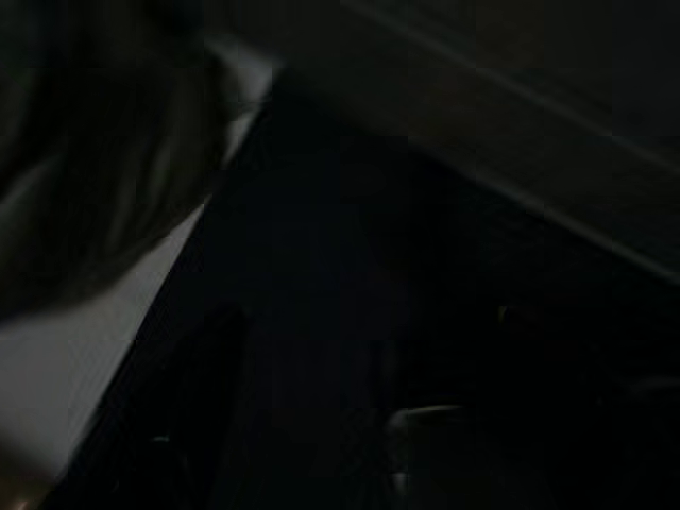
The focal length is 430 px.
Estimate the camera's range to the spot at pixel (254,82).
approximately 20in
